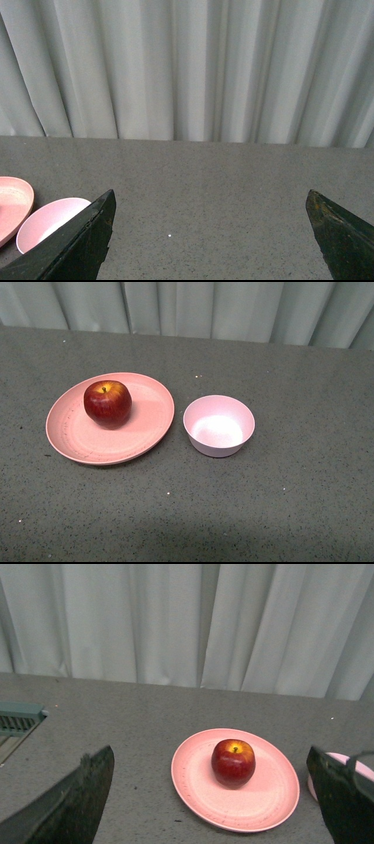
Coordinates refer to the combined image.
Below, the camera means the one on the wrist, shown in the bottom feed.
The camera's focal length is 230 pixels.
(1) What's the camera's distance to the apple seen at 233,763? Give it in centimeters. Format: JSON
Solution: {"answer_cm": 38.1}
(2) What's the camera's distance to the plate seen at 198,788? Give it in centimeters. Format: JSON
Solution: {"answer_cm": 41.1}
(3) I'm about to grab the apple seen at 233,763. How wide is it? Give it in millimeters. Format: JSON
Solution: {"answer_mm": 72}
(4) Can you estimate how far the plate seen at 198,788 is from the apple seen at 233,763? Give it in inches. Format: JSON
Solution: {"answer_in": 3.2}
